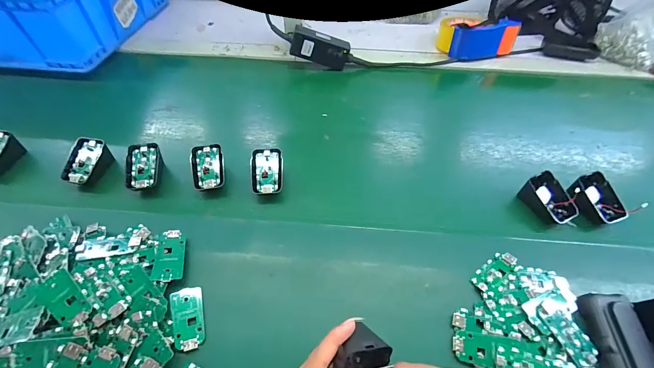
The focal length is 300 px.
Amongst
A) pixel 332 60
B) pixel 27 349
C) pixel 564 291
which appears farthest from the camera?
pixel 332 60

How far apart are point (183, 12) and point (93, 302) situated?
77.8cm

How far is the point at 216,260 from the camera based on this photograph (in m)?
0.366

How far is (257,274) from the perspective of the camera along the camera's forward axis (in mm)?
358

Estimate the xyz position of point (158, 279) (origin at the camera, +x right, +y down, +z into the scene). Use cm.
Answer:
(-18.8, 10.7, 33.9)

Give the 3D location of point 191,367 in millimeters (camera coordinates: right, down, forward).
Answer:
(-136, 185, 304)

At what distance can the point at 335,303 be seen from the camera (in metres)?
0.346

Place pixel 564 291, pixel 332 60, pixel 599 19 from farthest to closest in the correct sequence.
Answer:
pixel 599 19 > pixel 332 60 > pixel 564 291

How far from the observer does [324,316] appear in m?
0.338

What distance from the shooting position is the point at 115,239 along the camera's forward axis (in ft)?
1.215

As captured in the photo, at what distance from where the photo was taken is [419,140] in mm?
509

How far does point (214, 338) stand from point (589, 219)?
49.8 cm

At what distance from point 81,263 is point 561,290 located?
54.4 cm

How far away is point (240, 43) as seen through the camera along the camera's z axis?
69.4cm

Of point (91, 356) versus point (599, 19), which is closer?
point (91, 356)

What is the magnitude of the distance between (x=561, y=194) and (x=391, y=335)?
0.305m

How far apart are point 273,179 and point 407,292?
0.230 meters

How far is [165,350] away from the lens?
0.298 metres

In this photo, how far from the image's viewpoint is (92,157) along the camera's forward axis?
448mm

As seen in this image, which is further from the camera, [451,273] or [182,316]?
[451,273]

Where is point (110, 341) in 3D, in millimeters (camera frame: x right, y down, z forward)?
(-220, 159, 308)

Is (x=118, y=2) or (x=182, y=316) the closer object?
(x=182, y=316)

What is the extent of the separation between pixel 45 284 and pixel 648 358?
0.615m
